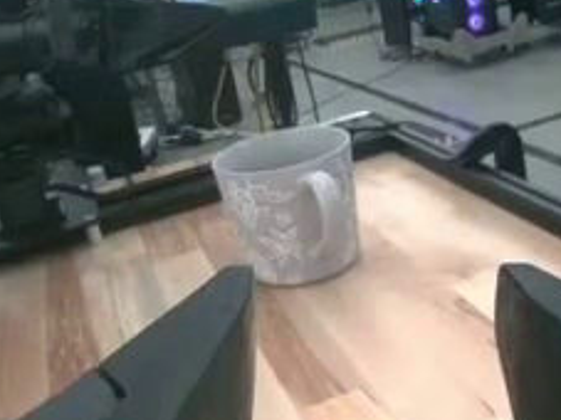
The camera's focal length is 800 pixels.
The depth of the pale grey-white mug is 54.2 centimeters.
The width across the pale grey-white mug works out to 9.0 centimeters.
